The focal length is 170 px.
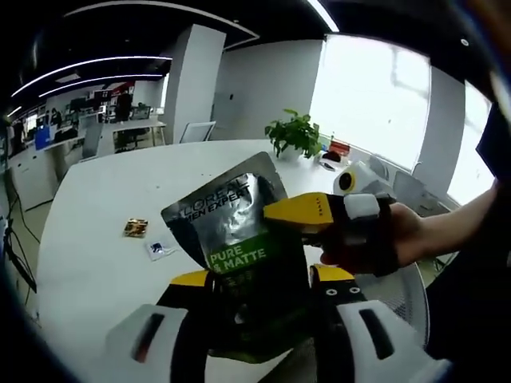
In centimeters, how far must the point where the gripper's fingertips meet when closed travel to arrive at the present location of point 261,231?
2.5

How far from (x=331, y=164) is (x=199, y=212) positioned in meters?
1.349

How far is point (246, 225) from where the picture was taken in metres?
0.118

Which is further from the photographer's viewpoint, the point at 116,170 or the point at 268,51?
the point at 268,51

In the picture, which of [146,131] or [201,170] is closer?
[201,170]

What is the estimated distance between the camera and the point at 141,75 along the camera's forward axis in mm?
3824

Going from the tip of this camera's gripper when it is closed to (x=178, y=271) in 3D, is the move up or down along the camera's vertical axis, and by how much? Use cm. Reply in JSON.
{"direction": "down", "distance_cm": 10.6}

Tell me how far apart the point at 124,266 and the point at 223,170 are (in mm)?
589

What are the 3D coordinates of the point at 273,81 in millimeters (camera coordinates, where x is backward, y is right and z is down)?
(-2540, 256, -1954)

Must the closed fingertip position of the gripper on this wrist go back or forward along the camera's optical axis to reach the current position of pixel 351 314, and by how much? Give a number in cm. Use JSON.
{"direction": "back", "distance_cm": 7.5}

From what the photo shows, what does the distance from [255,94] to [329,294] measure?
3.331 meters

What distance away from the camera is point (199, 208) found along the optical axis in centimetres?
12.6

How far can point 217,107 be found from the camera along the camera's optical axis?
3.486 metres

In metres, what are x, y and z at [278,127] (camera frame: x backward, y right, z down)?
(-1.029, 0.128, -0.409)

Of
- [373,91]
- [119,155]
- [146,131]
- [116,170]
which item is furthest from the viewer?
[146,131]

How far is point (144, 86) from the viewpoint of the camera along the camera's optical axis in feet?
13.332

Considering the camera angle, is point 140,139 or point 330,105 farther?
point 140,139

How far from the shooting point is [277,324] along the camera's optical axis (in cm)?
8.4

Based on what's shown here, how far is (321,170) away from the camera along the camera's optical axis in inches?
41.79

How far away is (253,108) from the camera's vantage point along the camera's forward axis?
9.614 ft

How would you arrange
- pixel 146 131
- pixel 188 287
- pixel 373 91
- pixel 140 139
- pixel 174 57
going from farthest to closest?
pixel 140 139 → pixel 146 131 → pixel 174 57 → pixel 373 91 → pixel 188 287

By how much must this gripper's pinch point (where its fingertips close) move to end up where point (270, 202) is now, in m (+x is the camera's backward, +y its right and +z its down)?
(-0.003, 0.012, -0.042)

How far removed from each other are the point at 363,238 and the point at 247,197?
0.119 m

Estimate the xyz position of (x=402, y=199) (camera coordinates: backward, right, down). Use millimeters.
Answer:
(-1198, 1400, 82)

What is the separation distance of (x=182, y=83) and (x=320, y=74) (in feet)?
7.272

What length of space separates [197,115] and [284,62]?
184.2cm

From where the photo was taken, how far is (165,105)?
2513mm
